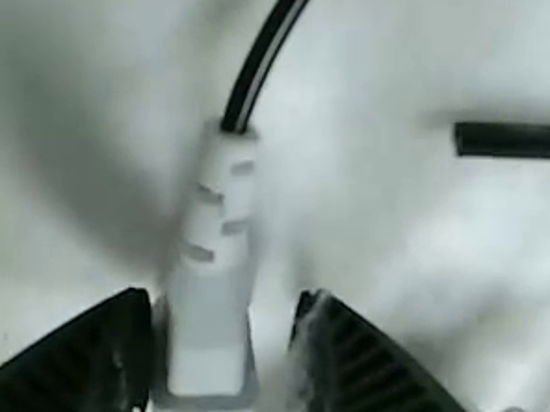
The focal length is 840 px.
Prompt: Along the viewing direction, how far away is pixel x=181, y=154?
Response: 0.115 metres.

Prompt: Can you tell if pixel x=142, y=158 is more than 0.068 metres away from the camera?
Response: Yes.

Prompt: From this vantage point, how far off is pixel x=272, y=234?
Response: 0.122 metres.

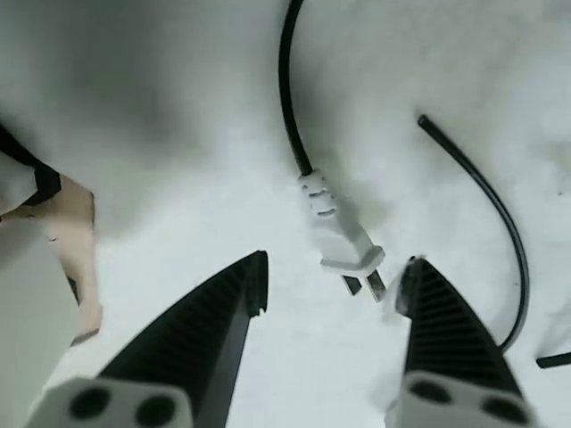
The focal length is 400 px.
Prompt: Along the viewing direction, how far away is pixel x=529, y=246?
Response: 0.167 metres.

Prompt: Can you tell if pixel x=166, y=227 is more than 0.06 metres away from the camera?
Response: Yes.

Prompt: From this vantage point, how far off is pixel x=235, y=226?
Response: 0.151 metres.

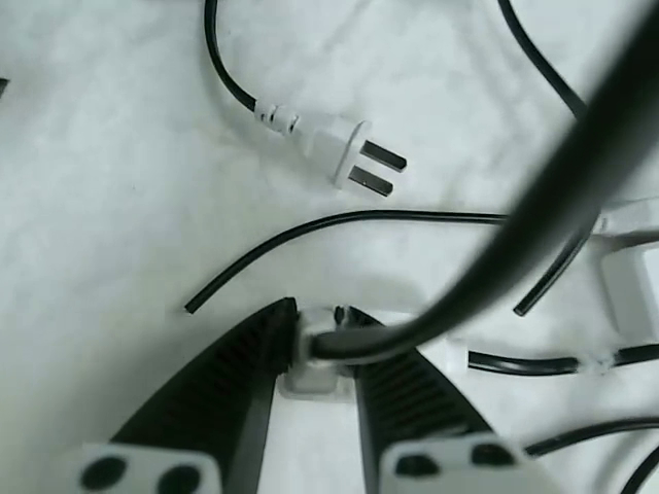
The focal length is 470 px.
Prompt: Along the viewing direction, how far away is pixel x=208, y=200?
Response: 0.164 metres.

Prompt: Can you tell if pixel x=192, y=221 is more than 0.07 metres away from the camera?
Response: Yes.

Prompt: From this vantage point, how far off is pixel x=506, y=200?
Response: 0.164 metres.

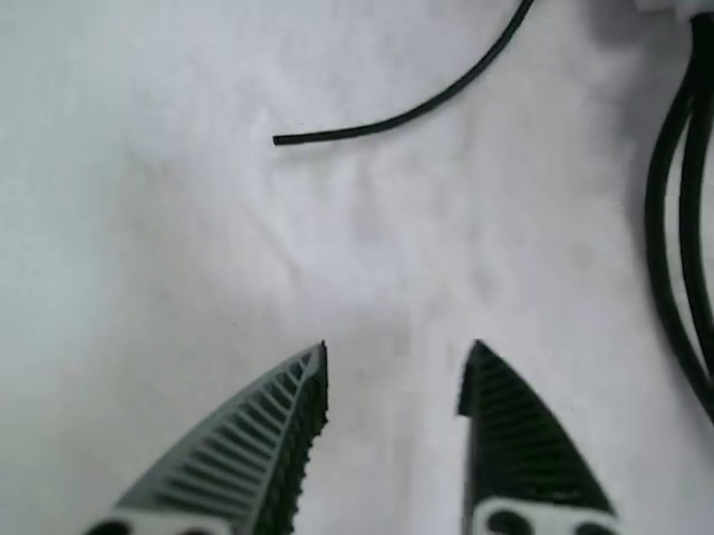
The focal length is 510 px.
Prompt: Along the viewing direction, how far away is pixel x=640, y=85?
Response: 0.131 metres.

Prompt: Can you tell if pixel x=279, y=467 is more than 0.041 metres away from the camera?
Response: Yes.

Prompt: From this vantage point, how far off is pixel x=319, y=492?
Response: 0.143 metres.

